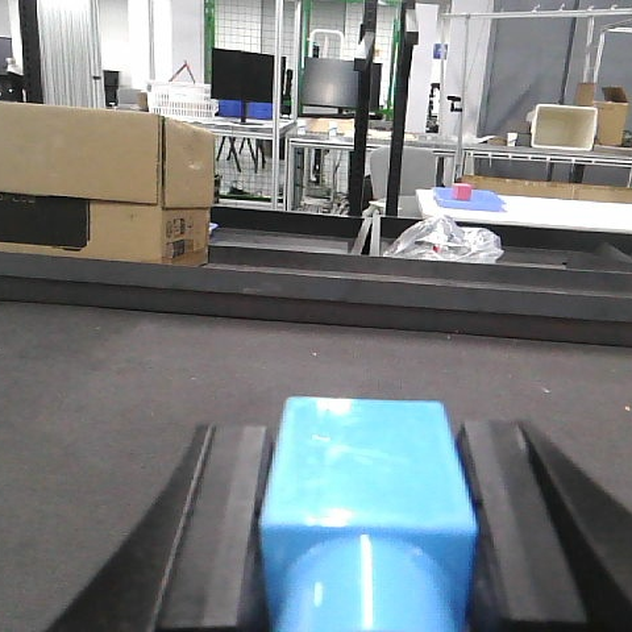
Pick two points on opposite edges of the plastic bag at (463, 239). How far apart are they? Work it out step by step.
Real size ≈ 25.9 cm
Endpoints: (400, 236), (500, 241)
Apparent size = √((500 - 400)² + (241 - 236)²) = 100 px
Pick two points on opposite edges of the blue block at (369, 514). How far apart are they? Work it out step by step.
Real size ≈ 2.8 cm
Endpoints: (262, 514), (473, 514)
Apparent size = 473 - 262 = 211 px
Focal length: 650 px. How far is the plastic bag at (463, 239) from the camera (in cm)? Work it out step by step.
Distance from the camera = focal length × real size / apparent size = 650 × 25.9 / 100 = 168.3 cm
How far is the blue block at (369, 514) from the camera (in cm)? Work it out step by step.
Distance from the camera = focal length × real size / apparent size = 650 × 2.8 / 211 = 8.6 cm
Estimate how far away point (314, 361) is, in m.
0.86
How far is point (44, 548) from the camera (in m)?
0.51
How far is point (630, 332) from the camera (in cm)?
98.4
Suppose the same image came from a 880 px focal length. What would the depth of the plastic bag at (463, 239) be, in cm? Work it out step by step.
Distance from the camera = focal length × real size / apparent size = 880 × 25.9 / 100 = 227.9 cm
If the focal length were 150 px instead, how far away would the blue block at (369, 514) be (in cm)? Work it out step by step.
Distance from the camera = focal length × real size / apparent size = 150 × 2.8 / 211 = 2.0 cm
